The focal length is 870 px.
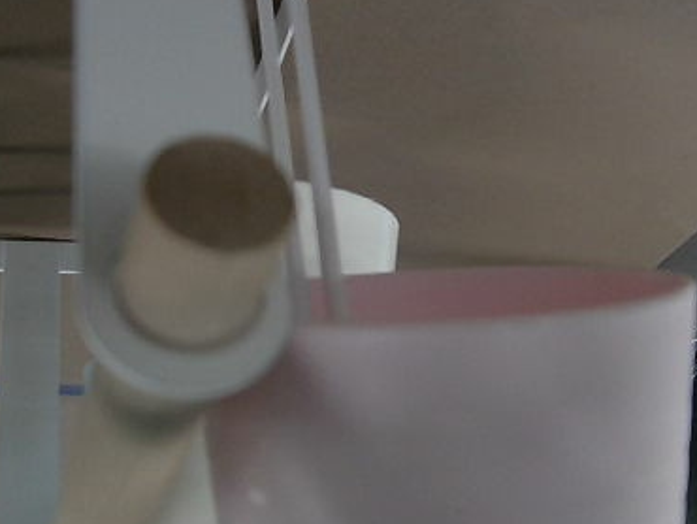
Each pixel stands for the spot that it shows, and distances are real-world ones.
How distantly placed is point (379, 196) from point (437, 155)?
32mm

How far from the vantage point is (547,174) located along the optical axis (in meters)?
0.37

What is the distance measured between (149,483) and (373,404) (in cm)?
3.0

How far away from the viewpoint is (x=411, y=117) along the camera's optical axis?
324 millimetres

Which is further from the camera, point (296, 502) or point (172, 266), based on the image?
point (296, 502)

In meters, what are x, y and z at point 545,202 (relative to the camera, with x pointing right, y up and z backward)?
(0.089, 0.027, -0.389)

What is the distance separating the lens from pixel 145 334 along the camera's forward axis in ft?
0.26

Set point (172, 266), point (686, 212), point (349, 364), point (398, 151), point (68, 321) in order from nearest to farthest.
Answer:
point (172, 266) < point (349, 364) < point (398, 151) < point (68, 321) < point (686, 212)

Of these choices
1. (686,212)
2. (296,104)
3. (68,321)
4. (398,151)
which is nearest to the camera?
(296,104)

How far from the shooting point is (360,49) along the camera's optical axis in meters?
0.29

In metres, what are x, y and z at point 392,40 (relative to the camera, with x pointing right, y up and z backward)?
(0.015, 0.075, -0.289)

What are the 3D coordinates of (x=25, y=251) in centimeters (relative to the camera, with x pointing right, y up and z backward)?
(-12.4, 0.4, -33.7)

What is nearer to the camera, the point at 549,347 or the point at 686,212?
the point at 549,347

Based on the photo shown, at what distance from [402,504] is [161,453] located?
0.03 m

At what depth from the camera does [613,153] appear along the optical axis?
0.37 metres

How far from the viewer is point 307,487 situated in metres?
0.10

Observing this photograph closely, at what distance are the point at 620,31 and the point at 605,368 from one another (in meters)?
0.24

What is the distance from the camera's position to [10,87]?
0.28m

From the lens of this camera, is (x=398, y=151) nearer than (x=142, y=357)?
No

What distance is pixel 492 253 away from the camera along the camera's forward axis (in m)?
0.42

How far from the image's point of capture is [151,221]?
0.07 metres

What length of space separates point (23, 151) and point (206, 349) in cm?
24.6

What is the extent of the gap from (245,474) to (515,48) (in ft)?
0.77
